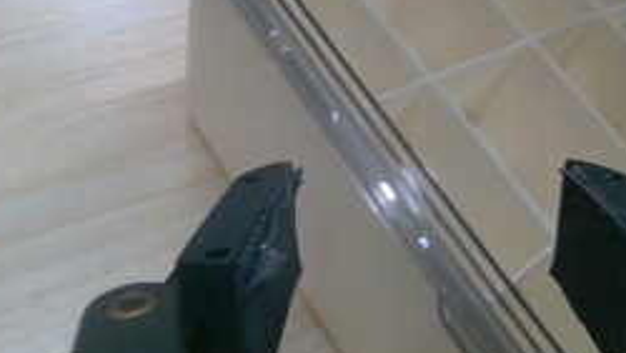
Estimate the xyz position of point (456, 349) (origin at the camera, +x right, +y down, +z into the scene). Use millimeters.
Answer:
(30, 36, 111)

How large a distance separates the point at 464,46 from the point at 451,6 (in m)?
0.017

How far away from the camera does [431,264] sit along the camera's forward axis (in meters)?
0.102

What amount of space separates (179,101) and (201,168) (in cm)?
2.9

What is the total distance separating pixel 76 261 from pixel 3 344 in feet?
0.086

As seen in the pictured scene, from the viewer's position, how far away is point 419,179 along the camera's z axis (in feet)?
0.346

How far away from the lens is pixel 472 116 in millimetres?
229

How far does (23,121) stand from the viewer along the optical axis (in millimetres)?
179

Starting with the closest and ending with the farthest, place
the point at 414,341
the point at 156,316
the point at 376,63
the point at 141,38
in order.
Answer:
the point at 156,316, the point at 414,341, the point at 376,63, the point at 141,38

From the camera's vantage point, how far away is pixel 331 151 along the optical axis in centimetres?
12.0

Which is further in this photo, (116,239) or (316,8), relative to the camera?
(316,8)

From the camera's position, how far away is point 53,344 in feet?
0.492

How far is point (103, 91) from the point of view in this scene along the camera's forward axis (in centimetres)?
19.3

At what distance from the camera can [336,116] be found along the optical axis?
0.367ft

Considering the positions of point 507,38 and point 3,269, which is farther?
point 507,38

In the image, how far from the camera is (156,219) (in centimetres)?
17.5

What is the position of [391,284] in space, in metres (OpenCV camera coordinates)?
(0.018, 0.024, 0.122)

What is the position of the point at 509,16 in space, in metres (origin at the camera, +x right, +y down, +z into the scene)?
(0.075, -0.061, 0.199)

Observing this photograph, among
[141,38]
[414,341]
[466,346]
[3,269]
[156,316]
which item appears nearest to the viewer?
[156,316]

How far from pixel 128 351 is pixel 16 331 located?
106 mm

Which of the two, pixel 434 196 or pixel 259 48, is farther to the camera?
pixel 259 48

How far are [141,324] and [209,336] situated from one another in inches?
0.43
